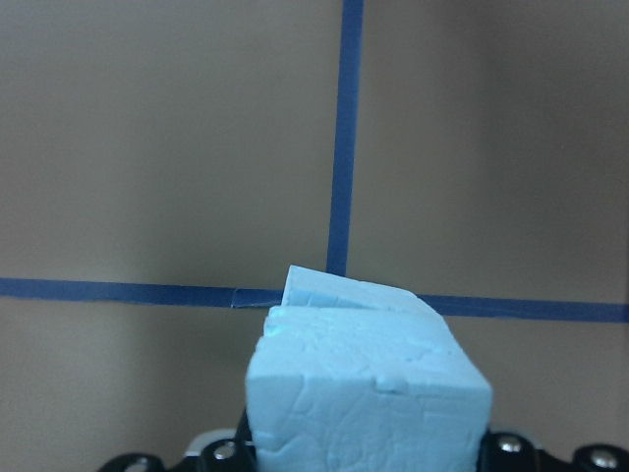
depth of the spot at 375,114 ... 9 inches
bottom block position in the image ... 343,291
the spot at 96,259 camera depth ... 9 inches
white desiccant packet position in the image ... Not found
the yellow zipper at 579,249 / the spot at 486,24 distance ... Not in the image
